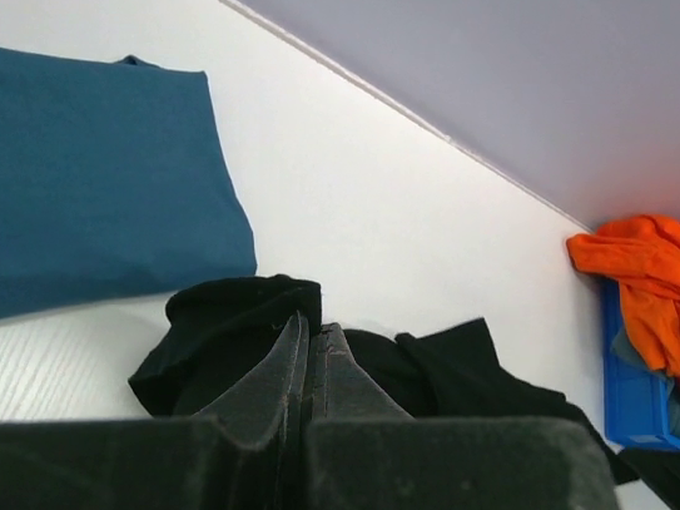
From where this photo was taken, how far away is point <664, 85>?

585 millimeters

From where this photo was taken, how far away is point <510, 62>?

600 millimeters

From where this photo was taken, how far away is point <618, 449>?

673 millimeters

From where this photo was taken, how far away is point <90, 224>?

386 millimeters

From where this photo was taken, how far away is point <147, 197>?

419 millimeters

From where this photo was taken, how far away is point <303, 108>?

589 millimeters

